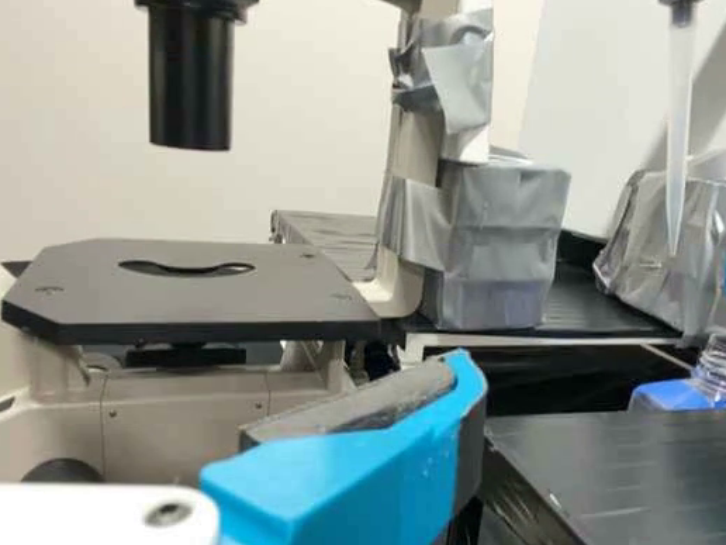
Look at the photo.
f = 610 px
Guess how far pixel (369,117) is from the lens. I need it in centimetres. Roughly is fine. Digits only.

127

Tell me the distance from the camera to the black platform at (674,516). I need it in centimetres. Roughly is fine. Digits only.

23

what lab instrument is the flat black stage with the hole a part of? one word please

microscope

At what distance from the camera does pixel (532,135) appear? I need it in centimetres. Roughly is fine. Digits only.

73

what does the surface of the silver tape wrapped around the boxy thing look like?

it looks shiny and wrinkled, with creases and overlapping strips.

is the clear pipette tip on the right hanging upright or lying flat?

it's hanging upright with its narrow end pointing down.

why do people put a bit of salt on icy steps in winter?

salt lowers the freezing point of water, so it helps melt the ice and makes the steps less slippery.

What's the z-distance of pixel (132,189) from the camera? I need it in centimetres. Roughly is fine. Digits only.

120

